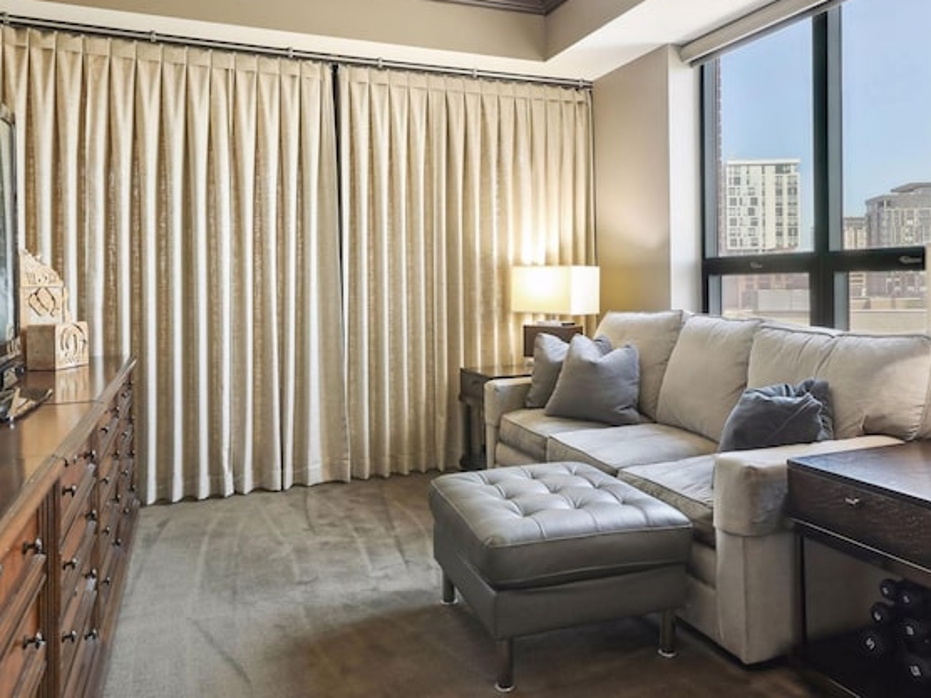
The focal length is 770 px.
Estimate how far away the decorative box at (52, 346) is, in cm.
285.0
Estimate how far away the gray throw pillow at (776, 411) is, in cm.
250.8
